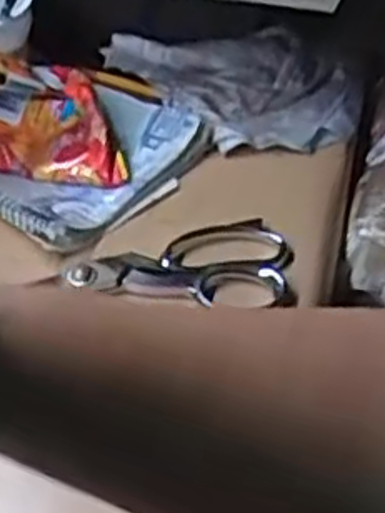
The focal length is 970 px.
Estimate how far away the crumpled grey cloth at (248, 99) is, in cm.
67.1
